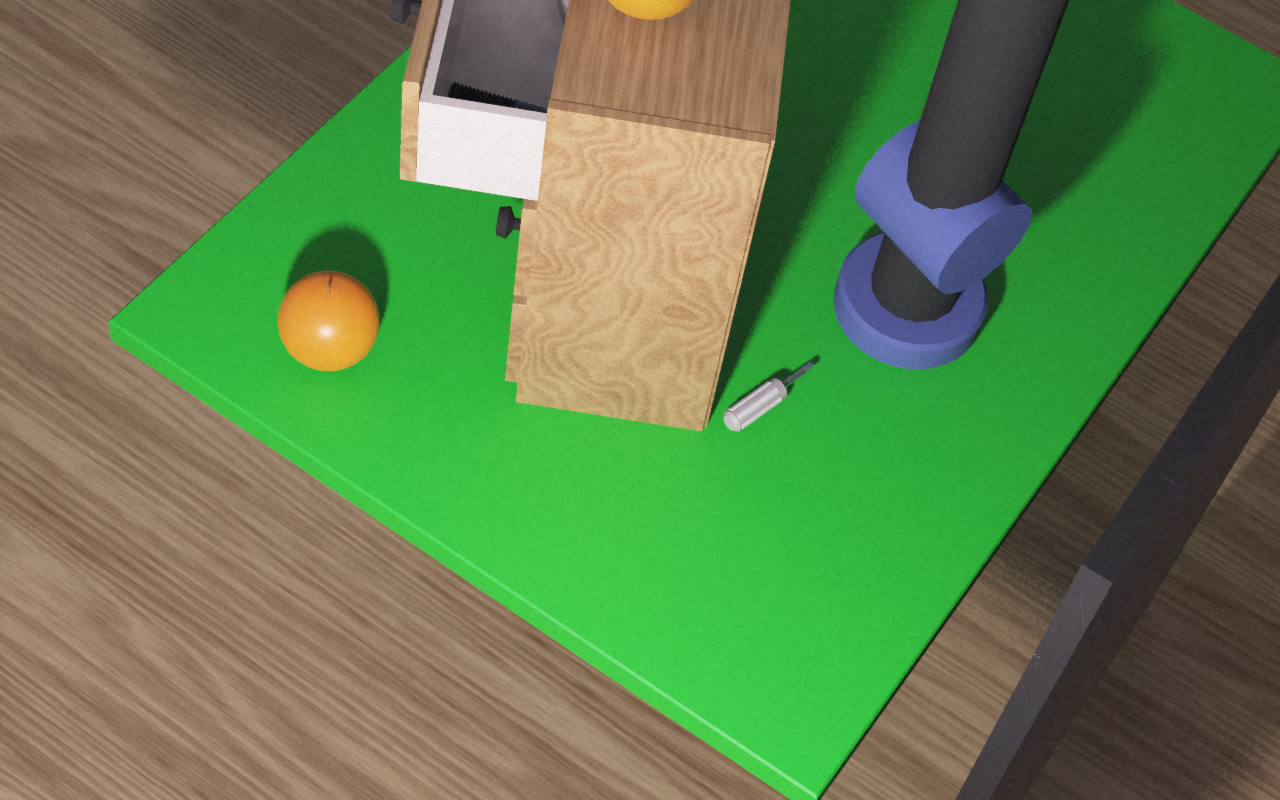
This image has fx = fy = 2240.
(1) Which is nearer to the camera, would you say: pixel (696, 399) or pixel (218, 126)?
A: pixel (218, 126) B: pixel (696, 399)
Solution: B
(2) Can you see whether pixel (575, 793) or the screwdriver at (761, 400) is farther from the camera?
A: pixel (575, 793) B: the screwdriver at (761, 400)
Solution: A
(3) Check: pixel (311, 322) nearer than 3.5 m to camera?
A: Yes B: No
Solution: A
